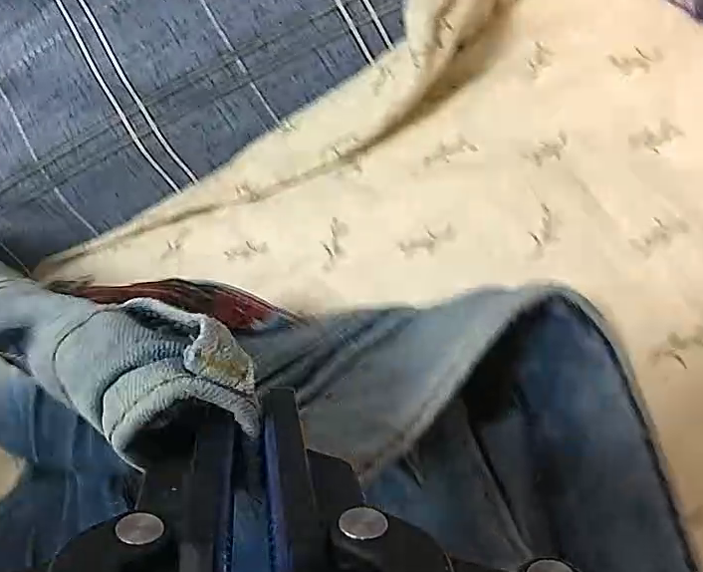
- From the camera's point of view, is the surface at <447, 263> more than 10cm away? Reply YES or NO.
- YES
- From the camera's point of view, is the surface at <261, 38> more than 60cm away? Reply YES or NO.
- NO
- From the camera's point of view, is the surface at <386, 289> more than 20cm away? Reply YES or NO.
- YES
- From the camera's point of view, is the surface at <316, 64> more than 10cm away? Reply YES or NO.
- YES
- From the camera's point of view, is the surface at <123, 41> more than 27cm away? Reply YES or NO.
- YES
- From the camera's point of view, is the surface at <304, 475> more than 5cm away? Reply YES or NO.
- YES
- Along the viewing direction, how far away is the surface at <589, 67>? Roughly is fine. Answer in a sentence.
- The estimated depth of the surface at <589, 67> from the camera is 27cm.
